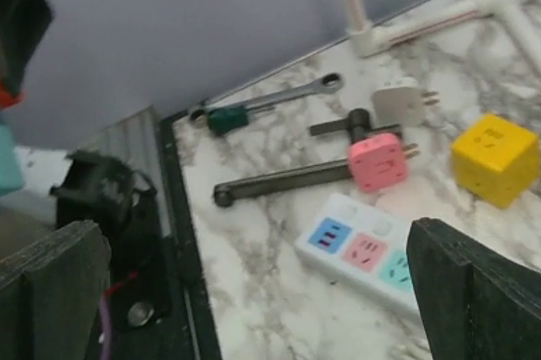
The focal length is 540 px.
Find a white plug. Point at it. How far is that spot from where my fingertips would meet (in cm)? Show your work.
Where the fingertips would meet: at (256, 229), depth ~ 14.9 cm
White plug: at (402, 100), depth ~ 61.5 cm
Forward = object depth - fingertip depth = 61.5 - 14.9 = 46.6 cm
Right of the fingertips ~ 14.7 cm
Down from the fingertips ~ -8.5 cm
Straight-line distance = sqrt(forward**2 + right**2 + down**2) = sqrt(46.6**2 + 14.7**2 + (-8.5)**2) = 49.6 cm
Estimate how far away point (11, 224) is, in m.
0.78
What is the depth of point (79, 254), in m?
0.13
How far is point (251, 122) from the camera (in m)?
0.75
